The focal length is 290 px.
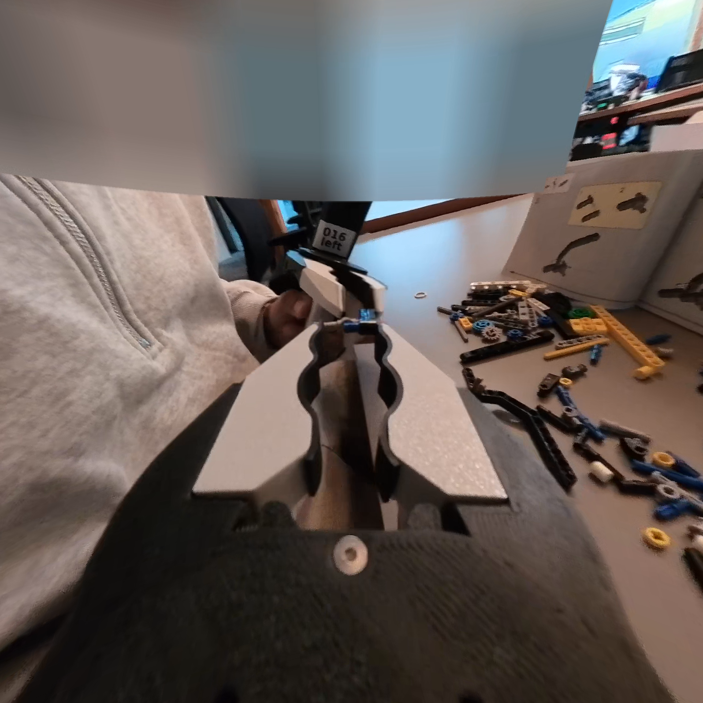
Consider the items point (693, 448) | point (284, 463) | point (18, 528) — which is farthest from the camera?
point (693, 448)

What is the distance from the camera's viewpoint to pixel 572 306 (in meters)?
0.301

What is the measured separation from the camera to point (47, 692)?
4.0 centimetres

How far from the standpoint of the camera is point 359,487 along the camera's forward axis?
201 mm

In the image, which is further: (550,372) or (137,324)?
(550,372)

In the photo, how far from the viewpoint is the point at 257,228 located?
1.235m

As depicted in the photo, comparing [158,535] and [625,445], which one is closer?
[158,535]

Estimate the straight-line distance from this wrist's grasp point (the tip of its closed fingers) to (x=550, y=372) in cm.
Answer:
18.8

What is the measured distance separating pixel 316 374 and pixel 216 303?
8.08 inches

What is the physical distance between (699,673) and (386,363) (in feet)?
0.515

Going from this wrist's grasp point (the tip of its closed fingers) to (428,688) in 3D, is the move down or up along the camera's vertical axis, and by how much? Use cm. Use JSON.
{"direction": "down", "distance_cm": 5.7}

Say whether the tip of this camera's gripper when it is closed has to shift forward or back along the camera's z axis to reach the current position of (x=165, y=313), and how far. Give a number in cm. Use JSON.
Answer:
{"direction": "forward", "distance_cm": 4.9}

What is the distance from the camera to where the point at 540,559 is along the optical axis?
5.3 cm

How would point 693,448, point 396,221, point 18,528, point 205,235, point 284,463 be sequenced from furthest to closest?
point 396,221, point 205,235, point 693,448, point 18,528, point 284,463

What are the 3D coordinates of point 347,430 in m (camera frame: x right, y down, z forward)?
(-0.003, 0.067, 0.249)

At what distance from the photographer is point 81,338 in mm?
130

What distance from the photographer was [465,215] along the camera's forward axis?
2.448ft

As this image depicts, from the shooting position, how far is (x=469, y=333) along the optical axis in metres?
0.314

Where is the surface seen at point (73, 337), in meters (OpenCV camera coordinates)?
(-0.120, -0.006, 0.127)

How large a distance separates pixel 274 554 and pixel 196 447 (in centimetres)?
3.6

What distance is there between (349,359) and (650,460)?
9.76 inches

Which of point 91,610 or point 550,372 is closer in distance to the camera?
point 91,610

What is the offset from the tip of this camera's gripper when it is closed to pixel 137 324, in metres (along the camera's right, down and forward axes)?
(-0.126, -0.001, 0.021)

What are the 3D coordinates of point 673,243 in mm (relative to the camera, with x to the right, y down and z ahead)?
(276, -93, 253)

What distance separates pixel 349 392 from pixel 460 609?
24.7 centimetres

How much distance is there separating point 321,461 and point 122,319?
0.154m

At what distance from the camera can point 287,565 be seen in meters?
0.049
